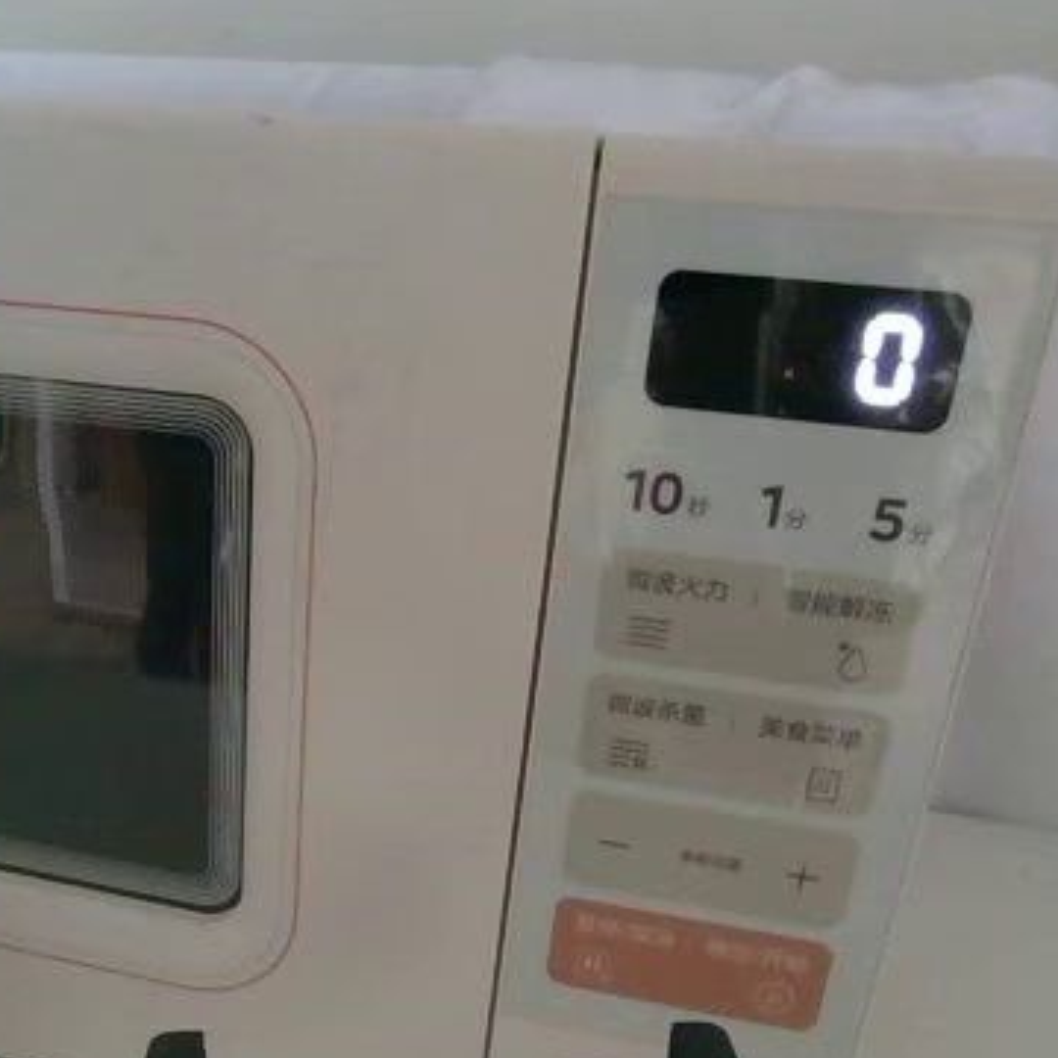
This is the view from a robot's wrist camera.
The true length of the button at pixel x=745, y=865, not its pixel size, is 58 mm.
